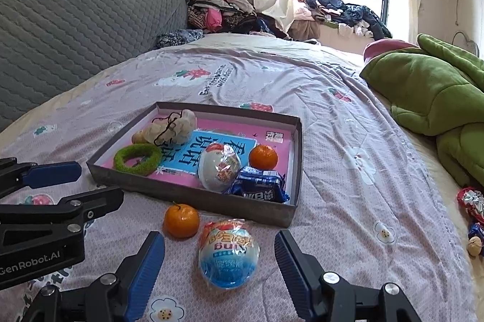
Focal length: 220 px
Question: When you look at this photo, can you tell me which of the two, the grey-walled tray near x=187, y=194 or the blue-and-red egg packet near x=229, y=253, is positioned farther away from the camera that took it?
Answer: grey-walled tray

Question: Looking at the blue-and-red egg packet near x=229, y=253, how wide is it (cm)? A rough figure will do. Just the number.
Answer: 5

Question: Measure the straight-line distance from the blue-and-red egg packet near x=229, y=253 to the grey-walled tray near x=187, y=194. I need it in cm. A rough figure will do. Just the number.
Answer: 11

